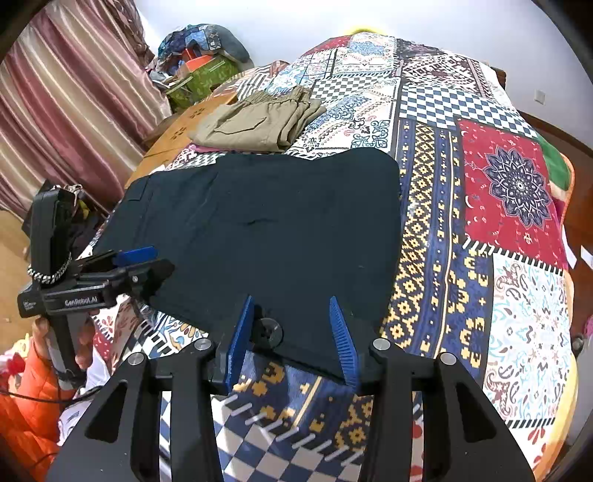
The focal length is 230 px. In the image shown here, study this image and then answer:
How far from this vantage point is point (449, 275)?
0.161 meters

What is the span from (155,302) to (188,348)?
0.442 ft

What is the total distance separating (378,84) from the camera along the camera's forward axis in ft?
1.027

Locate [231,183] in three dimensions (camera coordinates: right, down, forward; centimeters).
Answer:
(-6.7, -7.3, 25.7)

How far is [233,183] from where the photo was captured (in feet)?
0.834

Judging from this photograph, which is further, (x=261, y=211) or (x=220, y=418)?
(x=261, y=211)

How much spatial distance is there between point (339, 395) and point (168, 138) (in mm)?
1002

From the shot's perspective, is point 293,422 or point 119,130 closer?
point 293,422

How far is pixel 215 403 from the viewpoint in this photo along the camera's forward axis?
0.366ft

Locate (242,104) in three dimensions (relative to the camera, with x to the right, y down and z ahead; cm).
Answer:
(-10.7, -32.0, 44.1)

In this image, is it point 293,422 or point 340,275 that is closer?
point 293,422

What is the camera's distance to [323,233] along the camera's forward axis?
0.575 ft

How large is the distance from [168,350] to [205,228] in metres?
0.127

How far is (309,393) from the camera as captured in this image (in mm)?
110

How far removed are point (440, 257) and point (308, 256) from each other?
120mm

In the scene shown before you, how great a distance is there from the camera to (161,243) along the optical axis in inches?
11.09

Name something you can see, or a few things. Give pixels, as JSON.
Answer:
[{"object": "orange sleeve", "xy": [26, 408]}]

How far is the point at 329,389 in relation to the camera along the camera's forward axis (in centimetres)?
11.1
